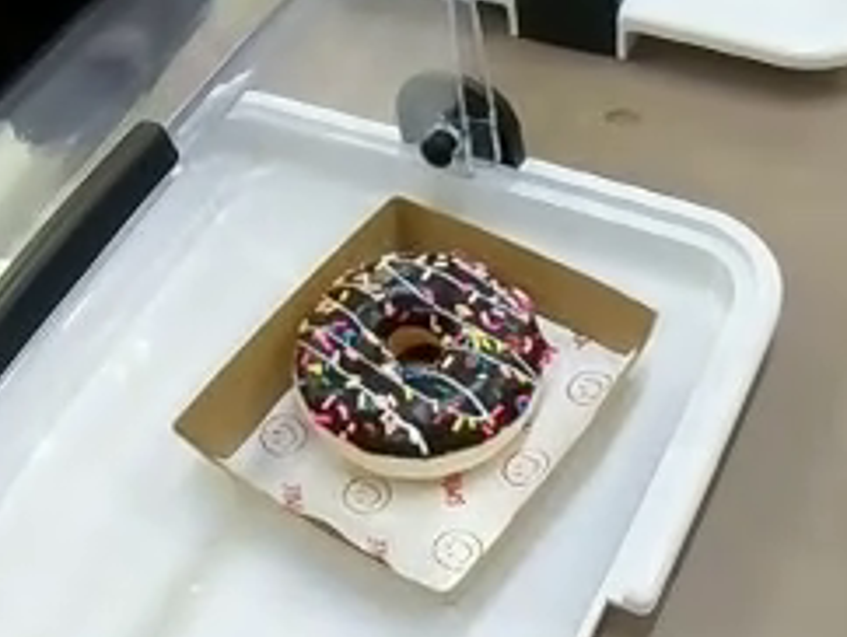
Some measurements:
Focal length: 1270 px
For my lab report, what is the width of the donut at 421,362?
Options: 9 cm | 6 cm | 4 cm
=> 9 cm
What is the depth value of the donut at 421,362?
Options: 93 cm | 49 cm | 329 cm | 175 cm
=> 49 cm
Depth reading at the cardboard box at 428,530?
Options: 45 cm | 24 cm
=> 45 cm
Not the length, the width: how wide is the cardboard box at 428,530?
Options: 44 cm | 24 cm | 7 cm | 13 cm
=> 13 cm
